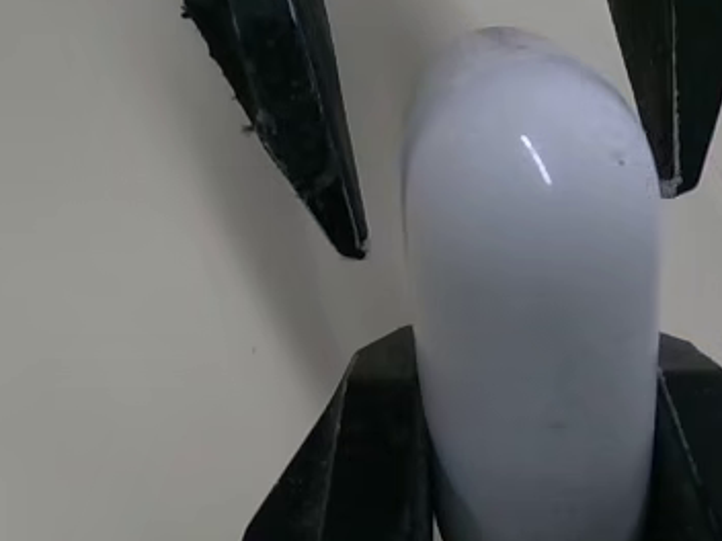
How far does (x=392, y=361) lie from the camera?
7.8 centimetres

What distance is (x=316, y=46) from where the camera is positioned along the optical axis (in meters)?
0.093

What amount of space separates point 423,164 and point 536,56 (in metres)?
0.014

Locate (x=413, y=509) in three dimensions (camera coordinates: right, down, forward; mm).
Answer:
(4, 19, 62)

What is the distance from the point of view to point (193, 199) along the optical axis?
0.219 meters

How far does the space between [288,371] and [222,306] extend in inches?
0.93

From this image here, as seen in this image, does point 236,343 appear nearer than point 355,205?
No

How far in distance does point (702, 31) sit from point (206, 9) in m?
0.056

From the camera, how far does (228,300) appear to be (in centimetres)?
21.0

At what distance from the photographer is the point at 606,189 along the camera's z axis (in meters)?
0.059

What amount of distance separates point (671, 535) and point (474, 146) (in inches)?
1.42

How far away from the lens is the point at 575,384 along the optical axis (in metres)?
0.063

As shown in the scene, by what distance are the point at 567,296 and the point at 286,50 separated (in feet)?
0.149

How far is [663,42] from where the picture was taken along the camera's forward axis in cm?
9.0

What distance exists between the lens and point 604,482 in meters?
0.065

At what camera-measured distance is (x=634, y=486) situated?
67 mm

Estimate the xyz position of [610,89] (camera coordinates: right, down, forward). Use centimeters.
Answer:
(2.1, -1.5, 6.5)

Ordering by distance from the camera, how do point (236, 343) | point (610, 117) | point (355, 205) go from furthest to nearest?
point (236, 343)
point (355, 205)
point (610, 117)

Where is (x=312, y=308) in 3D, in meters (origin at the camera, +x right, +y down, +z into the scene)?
(-0.012, 0.010, 0.214)

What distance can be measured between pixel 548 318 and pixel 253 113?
46 mm

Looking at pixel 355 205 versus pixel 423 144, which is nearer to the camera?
pixel 423 144

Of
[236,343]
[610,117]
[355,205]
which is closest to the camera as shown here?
[610,117]
